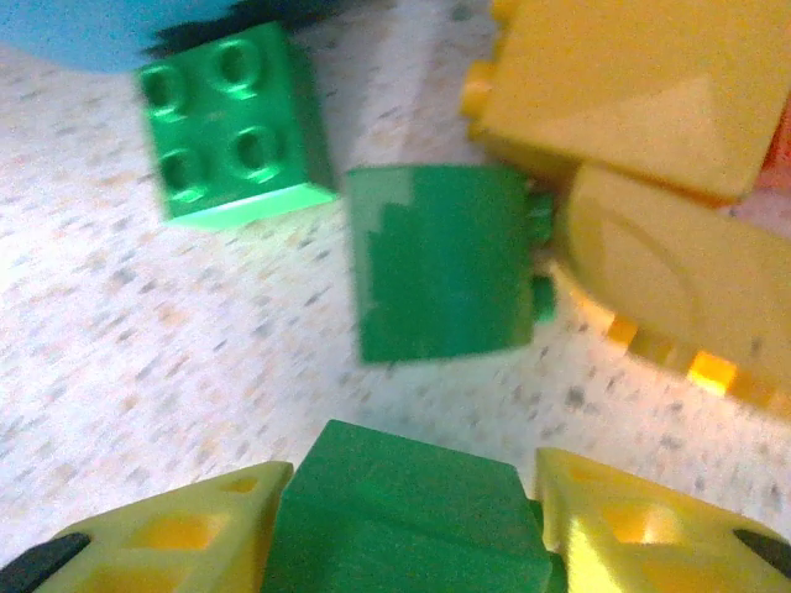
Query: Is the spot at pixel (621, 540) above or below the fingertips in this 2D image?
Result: below
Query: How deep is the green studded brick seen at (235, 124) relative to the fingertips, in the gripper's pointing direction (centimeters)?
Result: 2.8cm
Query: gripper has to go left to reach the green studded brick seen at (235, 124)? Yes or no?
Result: yes
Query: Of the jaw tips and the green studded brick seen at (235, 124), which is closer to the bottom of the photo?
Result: the jaw tips
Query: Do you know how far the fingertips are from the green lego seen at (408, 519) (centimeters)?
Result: 2.1cm
